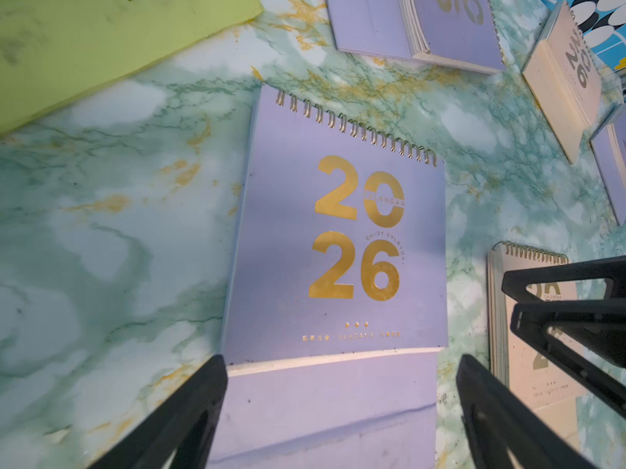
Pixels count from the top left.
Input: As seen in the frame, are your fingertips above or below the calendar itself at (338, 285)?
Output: below
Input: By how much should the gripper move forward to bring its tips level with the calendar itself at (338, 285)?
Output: 6.5 centimetres
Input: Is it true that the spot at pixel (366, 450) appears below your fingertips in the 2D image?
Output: yep
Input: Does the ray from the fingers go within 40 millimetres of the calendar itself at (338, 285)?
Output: yep
